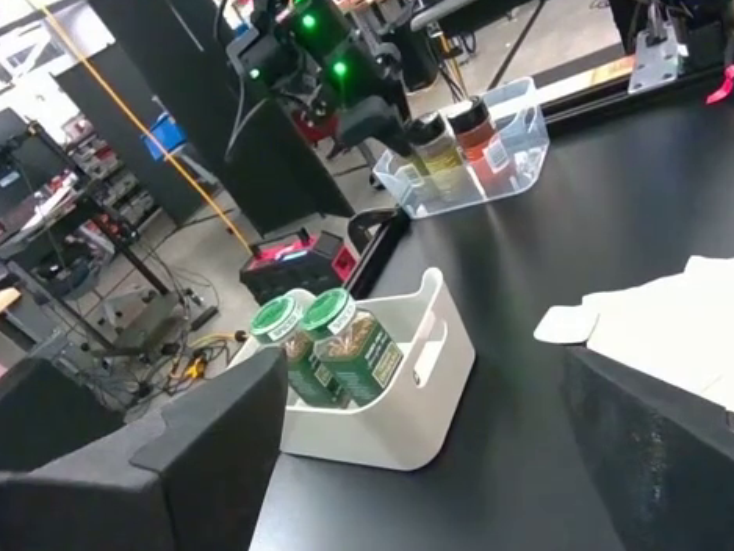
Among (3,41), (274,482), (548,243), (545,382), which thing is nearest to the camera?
(545,382)

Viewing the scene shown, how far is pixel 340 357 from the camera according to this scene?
37.5 cm

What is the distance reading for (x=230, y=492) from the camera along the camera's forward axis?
0.255ft

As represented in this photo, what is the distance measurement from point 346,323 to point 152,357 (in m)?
3.105

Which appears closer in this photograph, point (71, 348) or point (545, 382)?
point (545, 382)

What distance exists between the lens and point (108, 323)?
12.164ft

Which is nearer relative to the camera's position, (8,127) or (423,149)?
(423,149)

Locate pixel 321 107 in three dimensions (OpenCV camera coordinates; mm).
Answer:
(-54, -201, 607)

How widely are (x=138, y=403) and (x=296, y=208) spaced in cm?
145.8

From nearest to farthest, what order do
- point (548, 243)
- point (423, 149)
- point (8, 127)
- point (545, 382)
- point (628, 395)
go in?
point (628, 395), point (545, 382), point (548, 243), point (423, 149), point (8, 127)

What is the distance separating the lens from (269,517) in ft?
1.324

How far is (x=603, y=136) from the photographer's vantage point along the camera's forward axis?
571 mm

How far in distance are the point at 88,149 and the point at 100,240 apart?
5.704 feet

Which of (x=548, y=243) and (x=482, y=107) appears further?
(x=482, y=107)

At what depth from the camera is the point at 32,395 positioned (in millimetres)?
2188

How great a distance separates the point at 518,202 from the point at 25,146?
3.101 meters

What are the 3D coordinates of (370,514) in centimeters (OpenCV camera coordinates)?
(0.2, 16.8, 35.4)

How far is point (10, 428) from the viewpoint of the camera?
83.38 inches

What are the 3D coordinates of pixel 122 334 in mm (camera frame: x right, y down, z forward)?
(-1655, 398, 3467)

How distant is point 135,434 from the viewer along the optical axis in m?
0.068

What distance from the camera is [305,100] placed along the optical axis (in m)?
0.618

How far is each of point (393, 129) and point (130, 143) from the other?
479.0 centimetres

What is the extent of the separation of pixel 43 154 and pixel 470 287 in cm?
312.7
